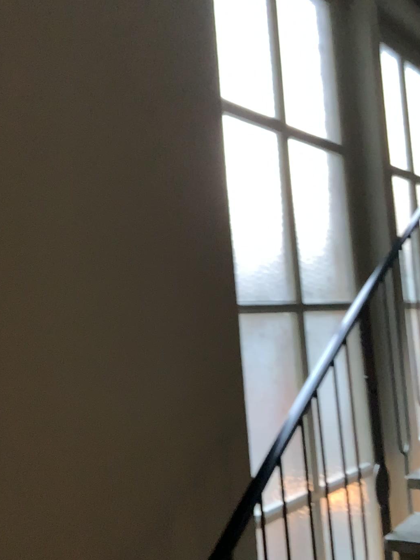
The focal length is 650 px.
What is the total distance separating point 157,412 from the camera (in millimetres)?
1951

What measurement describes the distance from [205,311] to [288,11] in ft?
6.47

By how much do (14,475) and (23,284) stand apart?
46 centimetres

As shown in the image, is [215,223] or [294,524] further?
[294,524]

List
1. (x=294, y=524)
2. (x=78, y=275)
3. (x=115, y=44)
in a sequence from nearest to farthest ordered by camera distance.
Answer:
1. (x=78, y=275)
2. (x=115, y=44)
3. (x=294, y=524)

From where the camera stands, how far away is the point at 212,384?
2177mm

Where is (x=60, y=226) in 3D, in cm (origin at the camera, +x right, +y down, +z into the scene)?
(-40, -14, 173)

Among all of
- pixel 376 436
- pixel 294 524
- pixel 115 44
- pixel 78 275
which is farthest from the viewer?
pixel 376 436

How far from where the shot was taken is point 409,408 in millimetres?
3437

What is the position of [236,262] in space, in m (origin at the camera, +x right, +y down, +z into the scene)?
(0.11, -0.07, 2.81)

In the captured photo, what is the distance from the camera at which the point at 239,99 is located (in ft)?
10.0

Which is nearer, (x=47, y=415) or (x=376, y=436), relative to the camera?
(x=47, y=415)

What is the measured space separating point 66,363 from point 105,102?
77 centimetres

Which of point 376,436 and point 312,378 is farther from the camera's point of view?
point 376,436

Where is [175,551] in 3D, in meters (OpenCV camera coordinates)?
(-0.10, 0.81, 1.94)

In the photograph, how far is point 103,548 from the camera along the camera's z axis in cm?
172

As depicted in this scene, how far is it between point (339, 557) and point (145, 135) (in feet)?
7.50

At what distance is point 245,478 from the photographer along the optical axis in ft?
7.35

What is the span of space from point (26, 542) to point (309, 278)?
2.16 m

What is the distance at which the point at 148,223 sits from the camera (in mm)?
2012

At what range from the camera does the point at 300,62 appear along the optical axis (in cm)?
353

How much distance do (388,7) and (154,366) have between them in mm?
3277

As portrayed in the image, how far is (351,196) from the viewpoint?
371cm
